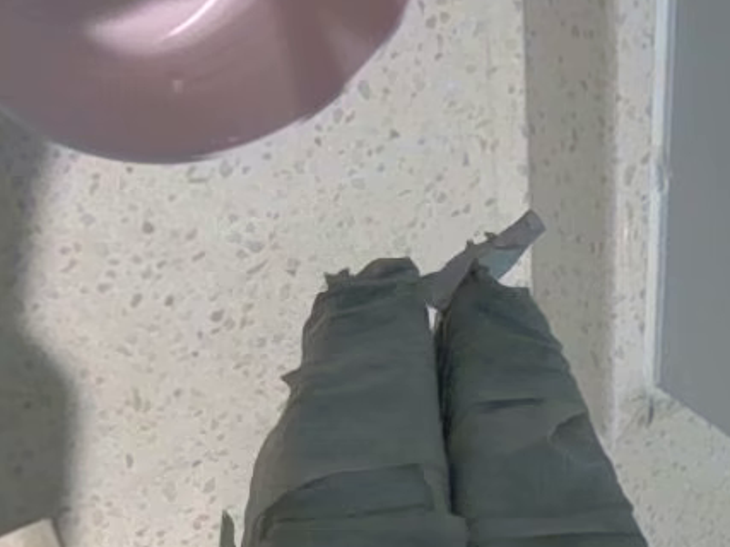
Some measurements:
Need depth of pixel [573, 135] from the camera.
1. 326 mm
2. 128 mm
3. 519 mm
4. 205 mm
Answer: 1
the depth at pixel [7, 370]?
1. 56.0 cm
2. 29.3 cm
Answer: 2
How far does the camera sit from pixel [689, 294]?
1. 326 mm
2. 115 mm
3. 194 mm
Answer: 1
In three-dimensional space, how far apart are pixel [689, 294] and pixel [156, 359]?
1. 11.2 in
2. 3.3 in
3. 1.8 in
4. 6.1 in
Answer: 4
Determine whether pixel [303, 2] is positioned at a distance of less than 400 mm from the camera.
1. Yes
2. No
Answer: 1
